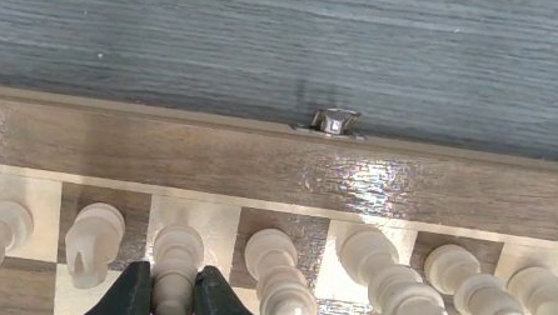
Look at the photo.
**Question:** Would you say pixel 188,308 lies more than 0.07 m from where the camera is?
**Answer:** yes

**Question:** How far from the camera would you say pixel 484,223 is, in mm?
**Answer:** approx. 197 mm

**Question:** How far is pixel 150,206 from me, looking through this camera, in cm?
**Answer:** approx. 17.9 cm

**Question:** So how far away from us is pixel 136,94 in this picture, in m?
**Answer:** approx. 0.195 m

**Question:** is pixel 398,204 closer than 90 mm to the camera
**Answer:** no

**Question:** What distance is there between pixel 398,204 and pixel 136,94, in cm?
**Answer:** approx. 9.9 cm

